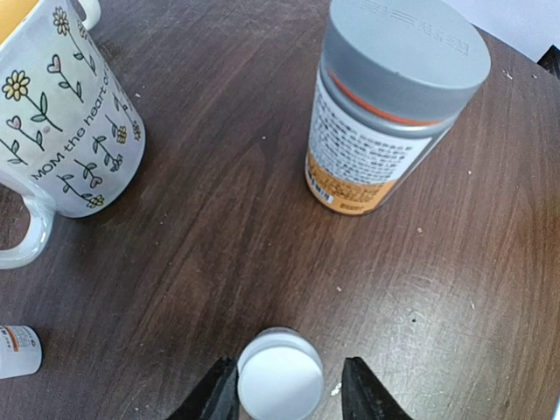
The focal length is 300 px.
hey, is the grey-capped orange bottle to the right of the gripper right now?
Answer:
Yes.
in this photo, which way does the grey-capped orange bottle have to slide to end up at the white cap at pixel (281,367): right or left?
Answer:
left
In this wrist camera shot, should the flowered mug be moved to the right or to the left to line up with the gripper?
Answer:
right
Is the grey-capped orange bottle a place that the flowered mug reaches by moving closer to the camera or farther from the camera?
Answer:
closer
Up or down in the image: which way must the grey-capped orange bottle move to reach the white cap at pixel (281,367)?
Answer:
down
